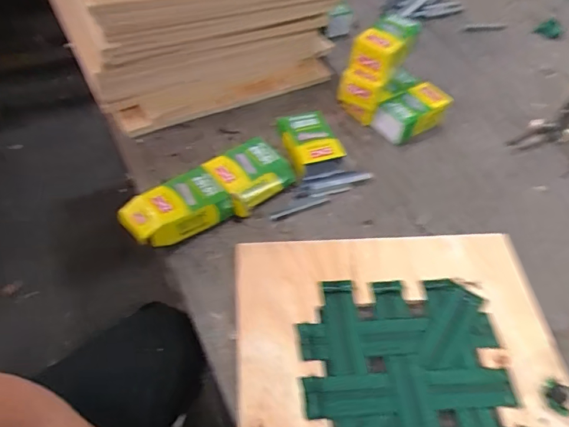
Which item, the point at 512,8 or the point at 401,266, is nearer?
the point at 401,266

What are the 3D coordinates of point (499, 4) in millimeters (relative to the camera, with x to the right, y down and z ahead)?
(535, -521, 1112)

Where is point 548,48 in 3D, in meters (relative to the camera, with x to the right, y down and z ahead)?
(0.599, -0.375, 1.015)

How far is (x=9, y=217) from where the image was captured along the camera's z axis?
127.3 centimetres

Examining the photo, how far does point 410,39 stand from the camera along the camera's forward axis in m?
0.723

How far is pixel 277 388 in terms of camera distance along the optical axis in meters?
0.513

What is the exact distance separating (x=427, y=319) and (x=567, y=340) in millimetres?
196

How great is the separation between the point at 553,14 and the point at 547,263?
2.472ft

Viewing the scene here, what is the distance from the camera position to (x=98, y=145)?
1.445 meters

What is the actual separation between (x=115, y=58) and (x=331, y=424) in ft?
1.850

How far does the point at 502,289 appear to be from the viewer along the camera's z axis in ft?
2.036

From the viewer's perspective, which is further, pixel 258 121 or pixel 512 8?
pixel 512 8

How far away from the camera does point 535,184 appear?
0.759 meters

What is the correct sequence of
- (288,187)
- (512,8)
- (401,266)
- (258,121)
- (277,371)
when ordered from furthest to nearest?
(512,8) → (258,121) → (288,187) → (401,266) → (277,371)

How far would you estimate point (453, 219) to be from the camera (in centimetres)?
68.7

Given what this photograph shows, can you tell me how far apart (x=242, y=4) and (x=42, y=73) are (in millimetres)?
974

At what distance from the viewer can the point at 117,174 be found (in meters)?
1.470

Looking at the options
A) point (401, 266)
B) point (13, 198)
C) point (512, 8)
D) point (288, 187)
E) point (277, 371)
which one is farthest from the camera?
point (13, 198)

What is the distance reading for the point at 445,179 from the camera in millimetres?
748

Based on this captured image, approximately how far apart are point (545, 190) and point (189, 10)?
2.088 feet

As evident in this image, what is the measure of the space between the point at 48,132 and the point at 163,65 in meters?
0.890

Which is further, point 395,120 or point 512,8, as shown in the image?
point 512,8

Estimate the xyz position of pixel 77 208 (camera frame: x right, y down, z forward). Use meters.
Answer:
(-0.601, -0.015, 1.294)
